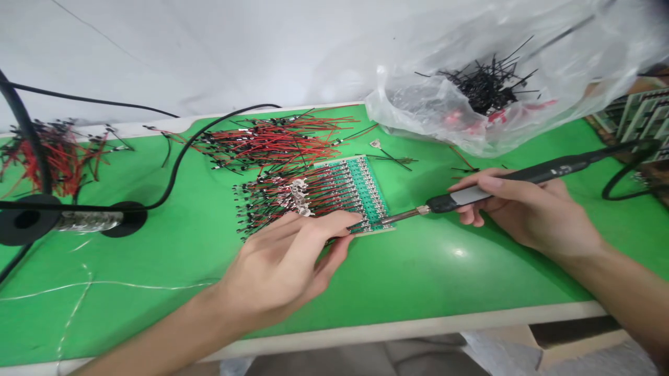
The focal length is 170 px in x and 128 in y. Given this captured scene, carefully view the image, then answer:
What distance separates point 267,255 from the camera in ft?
0.341

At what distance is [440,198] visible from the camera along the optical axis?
166 mm

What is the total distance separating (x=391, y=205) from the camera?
8.31 inches

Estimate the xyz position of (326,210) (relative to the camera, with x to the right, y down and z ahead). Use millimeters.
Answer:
(-9, 34, 199)

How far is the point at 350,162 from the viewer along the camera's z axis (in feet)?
0.704

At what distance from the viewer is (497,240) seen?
0.198m

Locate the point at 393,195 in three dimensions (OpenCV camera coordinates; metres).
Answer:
(0.077, 0.011, 0.215)

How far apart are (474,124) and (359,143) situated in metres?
0.126

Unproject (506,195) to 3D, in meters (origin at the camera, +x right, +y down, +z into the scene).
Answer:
(0.141, 0.007, 0.137)

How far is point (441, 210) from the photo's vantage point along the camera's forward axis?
0.534 feet

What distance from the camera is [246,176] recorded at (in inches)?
8.60

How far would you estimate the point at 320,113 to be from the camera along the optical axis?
9.73 inches

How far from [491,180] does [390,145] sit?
0.423ft

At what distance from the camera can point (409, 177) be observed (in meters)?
0.220

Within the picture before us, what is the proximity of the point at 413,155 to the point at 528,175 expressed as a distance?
11.2 centimetres

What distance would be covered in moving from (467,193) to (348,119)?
19.4cm
